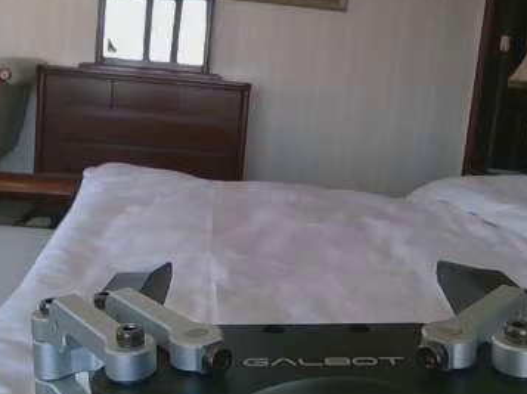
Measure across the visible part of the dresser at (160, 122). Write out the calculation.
Real size ≈ 111.0 cm
Endpoints: (37, 118), (245, 126)
Apparent size = √((245 - 37)² + (126 - 118)²) = 208 px
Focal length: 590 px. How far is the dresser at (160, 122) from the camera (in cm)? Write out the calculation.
Distance from the camera = focal length · real size / apparent size = 590 · 111.0 / 208 = 314.9 cm
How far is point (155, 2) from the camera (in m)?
3.52
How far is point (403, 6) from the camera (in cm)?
375.6
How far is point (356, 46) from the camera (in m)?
3.75
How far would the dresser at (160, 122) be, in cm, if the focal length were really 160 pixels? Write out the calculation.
Distance from the camera = focal length · real size / apparent size = 160 · 111.0 / 208 = 85.4 cm
